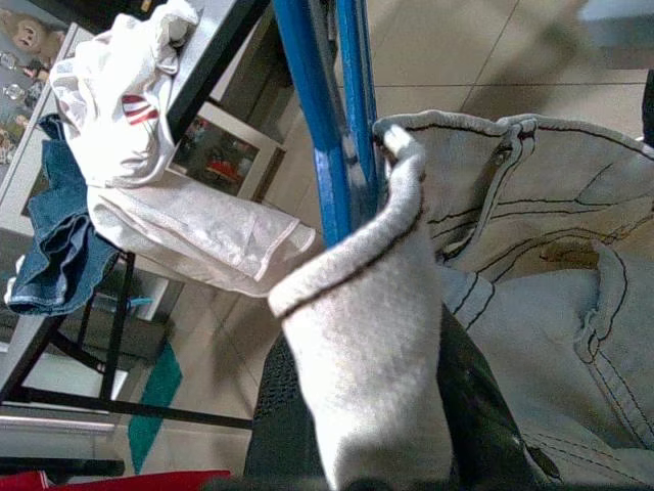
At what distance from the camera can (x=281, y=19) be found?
0.197 ft

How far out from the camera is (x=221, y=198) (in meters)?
0.572

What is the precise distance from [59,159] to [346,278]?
69.3 centimetres

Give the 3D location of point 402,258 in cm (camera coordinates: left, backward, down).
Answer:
(-1.1, -6.3, 0.2)

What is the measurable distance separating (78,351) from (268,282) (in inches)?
21.96

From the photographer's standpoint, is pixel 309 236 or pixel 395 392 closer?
pixel 395 392

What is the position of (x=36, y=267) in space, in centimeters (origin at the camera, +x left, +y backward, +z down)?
(44.1, -61.2, 2.9)

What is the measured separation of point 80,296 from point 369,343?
26.02 inches

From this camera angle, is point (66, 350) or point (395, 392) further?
point (66, 350)

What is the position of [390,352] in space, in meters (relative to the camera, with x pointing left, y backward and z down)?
(-0.010, -0.065, 0.017)

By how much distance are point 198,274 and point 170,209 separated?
14.5cm

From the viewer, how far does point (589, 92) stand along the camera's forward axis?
857 mm

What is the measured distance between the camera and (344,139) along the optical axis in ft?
0.222

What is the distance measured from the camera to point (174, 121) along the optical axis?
1.585 feet

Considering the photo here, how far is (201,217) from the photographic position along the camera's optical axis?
551 millimetres

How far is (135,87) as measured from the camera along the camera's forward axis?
0.488m

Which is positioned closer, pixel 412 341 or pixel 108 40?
pixel 412 341

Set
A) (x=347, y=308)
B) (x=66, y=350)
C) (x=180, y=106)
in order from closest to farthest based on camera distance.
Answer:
1. (x=347, y=308)
2. (x=180, y=106)
3. (x=66, y=350)

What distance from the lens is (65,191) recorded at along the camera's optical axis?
636 millimetres

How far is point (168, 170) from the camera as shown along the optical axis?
1.679 feet

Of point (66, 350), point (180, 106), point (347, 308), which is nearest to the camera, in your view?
point (347, 308)

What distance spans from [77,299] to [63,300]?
1.09 inches

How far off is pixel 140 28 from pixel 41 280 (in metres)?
0.398
